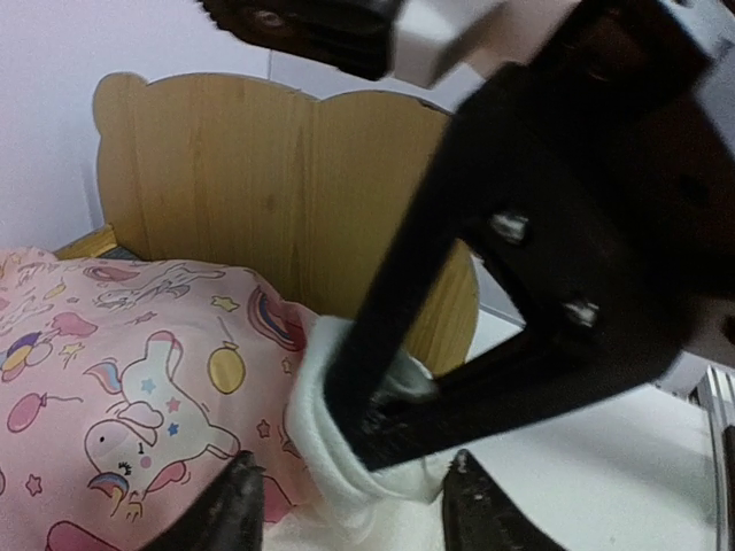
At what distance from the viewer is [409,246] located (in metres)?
0.069

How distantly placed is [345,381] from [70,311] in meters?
0.139

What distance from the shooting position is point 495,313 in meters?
0.467

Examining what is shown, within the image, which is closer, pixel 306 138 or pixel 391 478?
pixel 391 478

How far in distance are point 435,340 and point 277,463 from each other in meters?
0.135

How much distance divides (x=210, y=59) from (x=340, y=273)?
1.344 ft

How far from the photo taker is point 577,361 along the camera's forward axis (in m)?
0.066

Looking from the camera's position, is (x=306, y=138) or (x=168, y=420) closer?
(x=168, y=420)

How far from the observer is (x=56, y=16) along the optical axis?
260mm

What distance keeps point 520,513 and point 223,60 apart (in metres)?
0.582

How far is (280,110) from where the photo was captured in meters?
0.212

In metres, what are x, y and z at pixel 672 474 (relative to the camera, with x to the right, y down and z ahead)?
(0.313, 0.205, 0.265)

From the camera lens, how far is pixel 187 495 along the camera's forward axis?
0.104 metres

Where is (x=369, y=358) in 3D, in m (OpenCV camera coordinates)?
(0.002, 0.018, 0.076)

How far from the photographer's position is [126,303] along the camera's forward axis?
0.152 m

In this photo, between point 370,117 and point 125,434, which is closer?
point 125,434

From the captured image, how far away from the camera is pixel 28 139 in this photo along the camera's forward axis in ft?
0.975

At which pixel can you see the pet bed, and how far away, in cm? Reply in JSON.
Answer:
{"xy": [264, 195], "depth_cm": 24.5}
